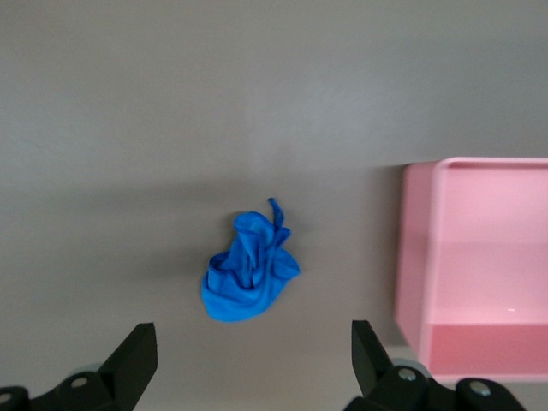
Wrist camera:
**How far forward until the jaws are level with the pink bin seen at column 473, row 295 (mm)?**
The gripper's remaining advance to be level with the pink bin seen at column 473, row 295 is 264mm.

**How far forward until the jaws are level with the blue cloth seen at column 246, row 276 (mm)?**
The gripper's remaining advance to be level with the blue cloth seen at column 246, row 276 is 224mm.

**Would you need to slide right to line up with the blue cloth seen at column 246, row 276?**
no

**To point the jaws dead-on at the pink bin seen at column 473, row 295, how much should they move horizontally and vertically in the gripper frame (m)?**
To center the pink bin seen at column 473, row 295 on the tool axis, the gripper moves 0.277m to the right and 0.091m down.

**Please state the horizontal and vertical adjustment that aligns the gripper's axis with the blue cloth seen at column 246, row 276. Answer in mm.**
To line the gripper up with the blue cloth seen at column 246, row 276 in its own frame, it should move 22mm to the left and 48mm down.

